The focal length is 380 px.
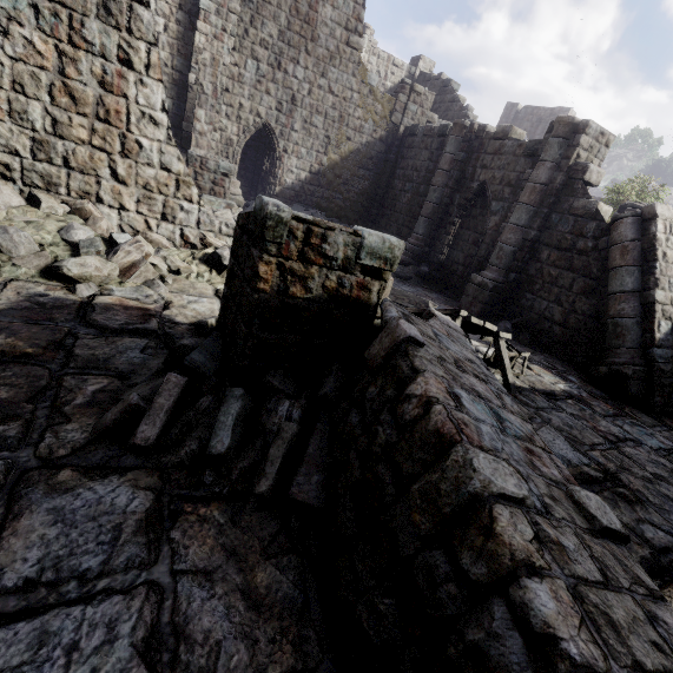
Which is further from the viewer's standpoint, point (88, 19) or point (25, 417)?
point (88, 19)

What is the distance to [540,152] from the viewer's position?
11573mm

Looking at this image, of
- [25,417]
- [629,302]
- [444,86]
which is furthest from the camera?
[444,86]

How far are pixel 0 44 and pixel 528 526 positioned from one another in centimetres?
922

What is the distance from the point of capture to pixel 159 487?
9.22 feet

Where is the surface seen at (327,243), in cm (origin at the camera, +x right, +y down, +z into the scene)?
(-8, -81, 333)

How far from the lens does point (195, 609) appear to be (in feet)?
6.97

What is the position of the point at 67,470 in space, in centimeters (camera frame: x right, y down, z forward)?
(-194, 98, 271)

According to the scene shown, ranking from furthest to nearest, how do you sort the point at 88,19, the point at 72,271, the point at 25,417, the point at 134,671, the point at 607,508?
the point at 88,19, the point at 72,271, the point at 25,417, the point at 607,508, the point at 134,671

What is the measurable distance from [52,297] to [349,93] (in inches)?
657

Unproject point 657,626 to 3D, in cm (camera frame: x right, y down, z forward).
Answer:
(151, 136, 172)

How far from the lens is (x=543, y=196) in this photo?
11.3 metres

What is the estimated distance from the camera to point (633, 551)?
3791mm

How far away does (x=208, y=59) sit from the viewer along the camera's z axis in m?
14.6

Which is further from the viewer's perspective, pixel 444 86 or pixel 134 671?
pixel 444 86

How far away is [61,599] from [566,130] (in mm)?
13782

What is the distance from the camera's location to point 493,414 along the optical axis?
8.88 feet

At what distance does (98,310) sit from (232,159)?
1377 centimetres

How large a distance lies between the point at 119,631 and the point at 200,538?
2.18 feet

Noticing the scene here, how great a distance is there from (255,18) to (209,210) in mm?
10952

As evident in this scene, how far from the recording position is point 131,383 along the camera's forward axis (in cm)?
379

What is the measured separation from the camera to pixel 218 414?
3204 millimetres

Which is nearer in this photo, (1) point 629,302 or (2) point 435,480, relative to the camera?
(2) point 435,480
